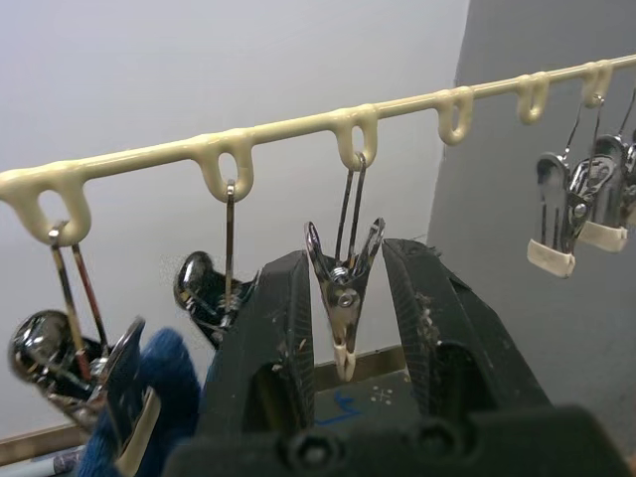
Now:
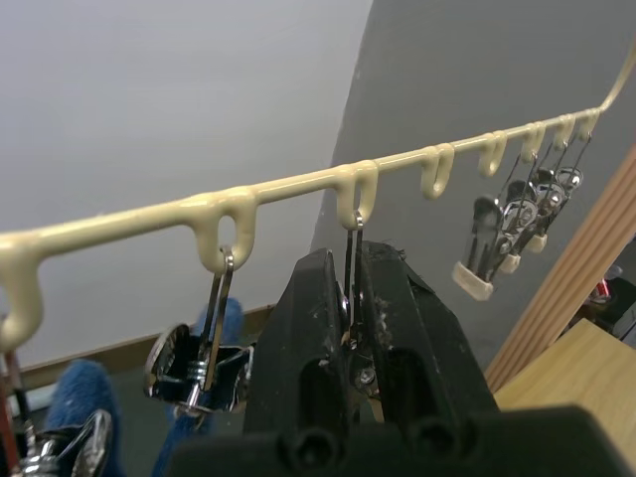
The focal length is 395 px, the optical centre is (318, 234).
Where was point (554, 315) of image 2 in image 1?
out of view
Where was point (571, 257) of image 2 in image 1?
out of view
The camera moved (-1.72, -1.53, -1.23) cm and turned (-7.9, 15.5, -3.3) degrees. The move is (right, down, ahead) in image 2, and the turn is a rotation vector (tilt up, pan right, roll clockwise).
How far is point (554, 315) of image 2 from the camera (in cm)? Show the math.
Same point in image 1: out of view, so can't triangulate
Estimated depth ≈ 42.8 cm
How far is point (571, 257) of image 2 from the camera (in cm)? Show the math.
Same point in image 1: out of view, so can't triangulate
Estimated depth ≈ 40.1 cm
